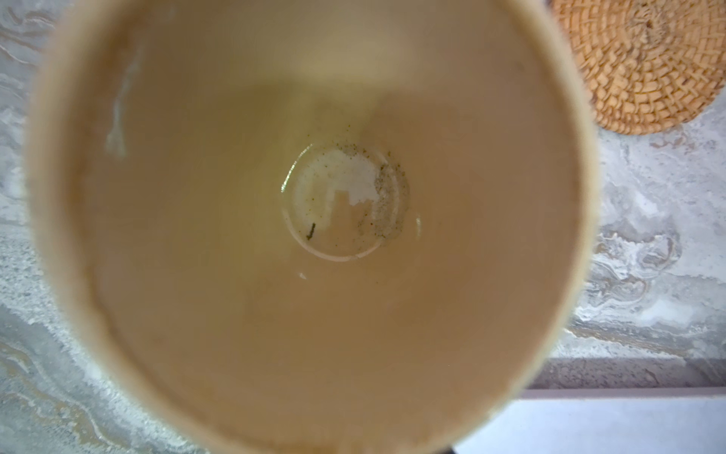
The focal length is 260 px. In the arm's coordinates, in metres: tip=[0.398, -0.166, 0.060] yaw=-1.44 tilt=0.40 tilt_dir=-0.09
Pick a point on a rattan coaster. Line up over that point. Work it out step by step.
Rattan coaster: pixel (649, 52)
Spot straight below the gripper: (353, 314)
Offset right in the image: about 0.156 m
Offset up in the image: about 0.130 m
Image right, in the arm's axes = (cos(yaw), sin(yaw)) = (cos(-1.44), sin(-1.44)) = (0.130, -0.991)
Image up, in the arm's axes = (-sin(yaw), cos(yaw)) = (0.991, 0.130)
Move = offset right * image right + offset up * image up = 0.156 * (0.130, -0.991) + 0.130 * (0.991, 0.130) = (0.149, -0.138) m
Goal = tip + move = (0.398, -0.166) + (0.149, -0.138) = (0.547, -0.304) m
Length of the move = sqrt(0.149^2 + (-0.138)^2) = 0.203 m
Already lined up (within 0.02 m)? 0.203 >= 0.02, so no
